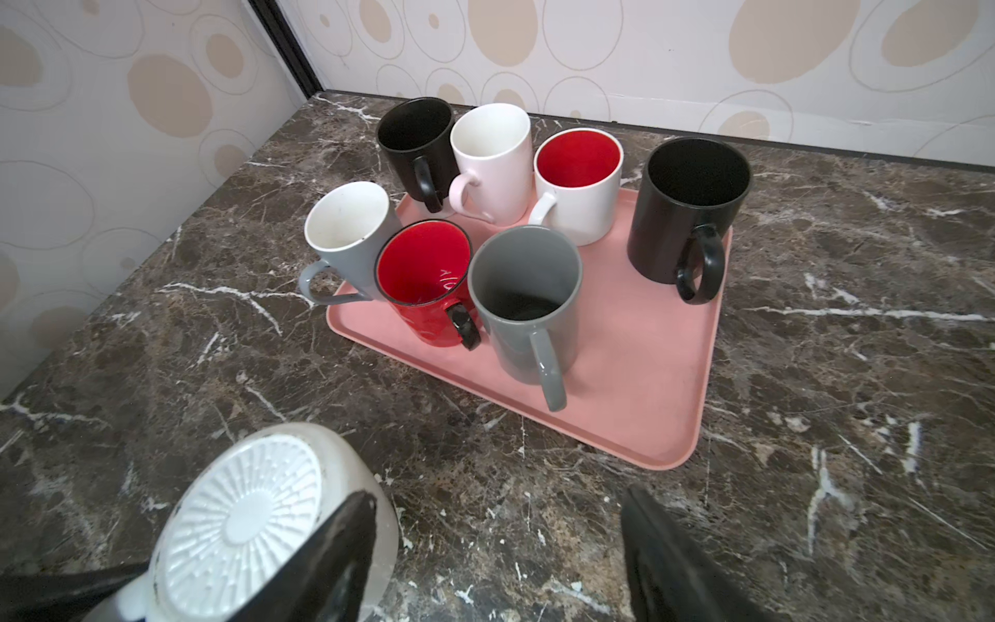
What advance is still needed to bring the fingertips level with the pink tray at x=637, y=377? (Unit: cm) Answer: roughly 18.8 cm
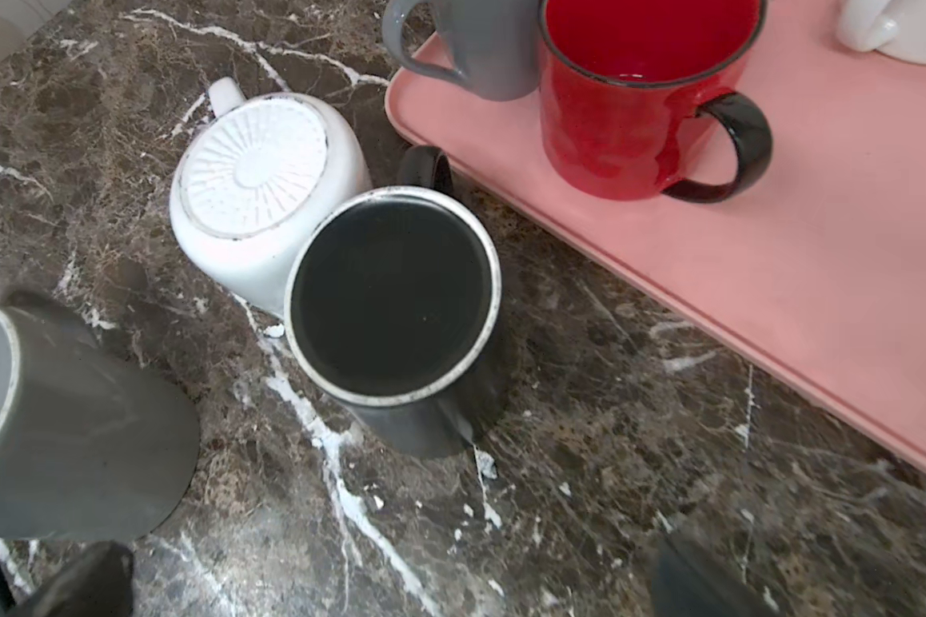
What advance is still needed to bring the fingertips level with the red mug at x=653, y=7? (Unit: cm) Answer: roughly 22.6 cm
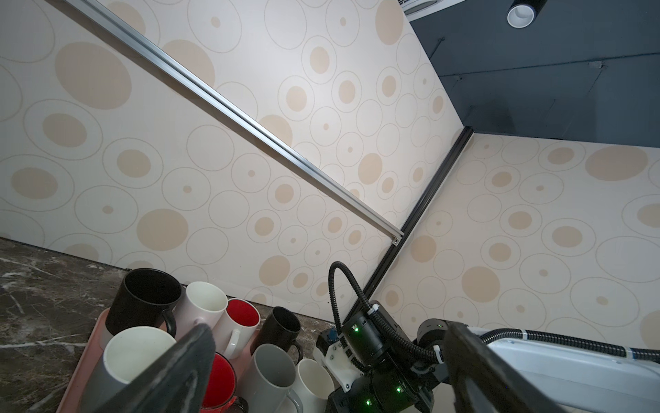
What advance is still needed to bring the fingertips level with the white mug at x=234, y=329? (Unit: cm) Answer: roughly 24.3 cm
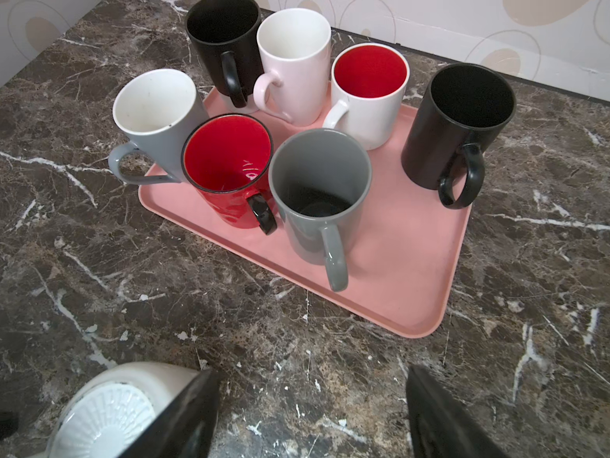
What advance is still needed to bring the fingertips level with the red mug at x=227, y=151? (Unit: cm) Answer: roughly 23.4 cm
